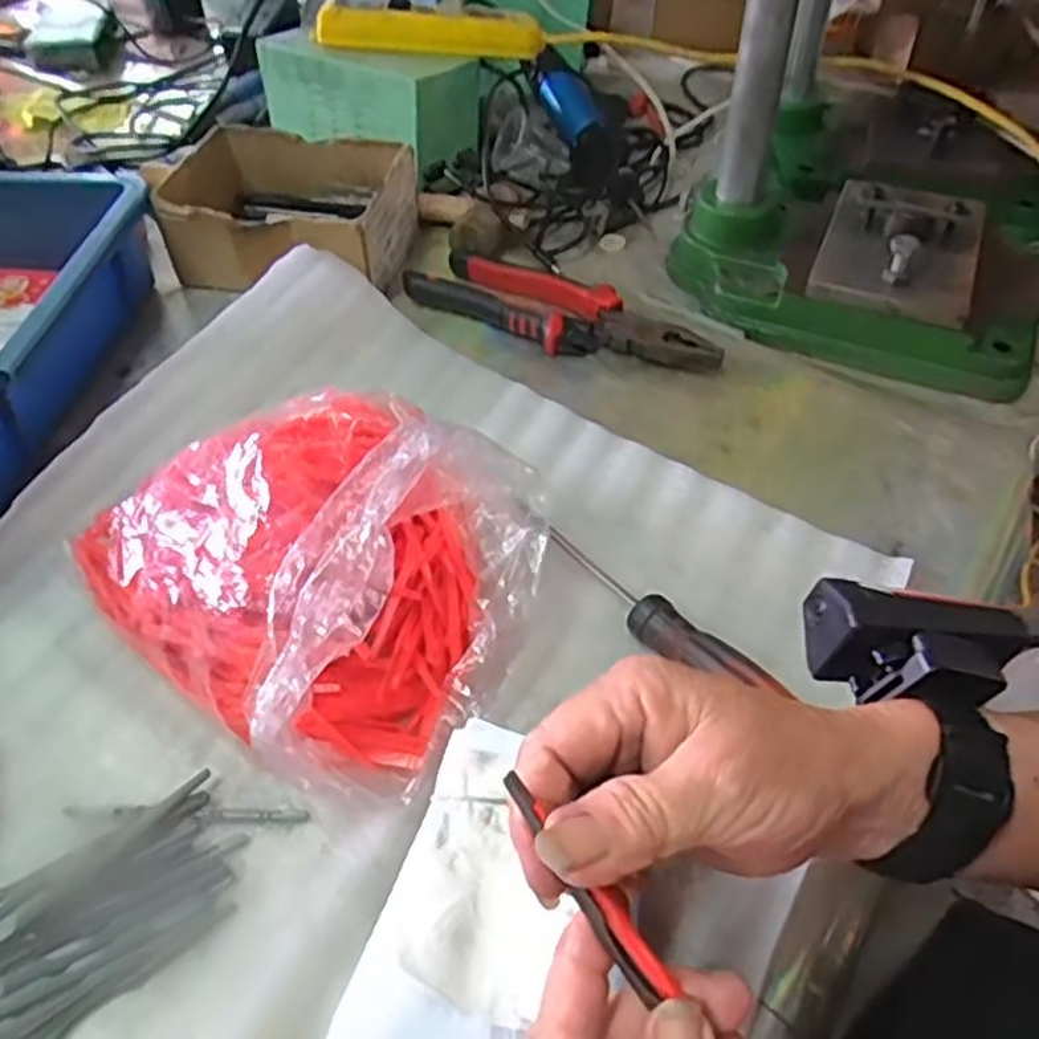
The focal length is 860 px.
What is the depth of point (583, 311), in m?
0.578
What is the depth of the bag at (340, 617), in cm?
39.3
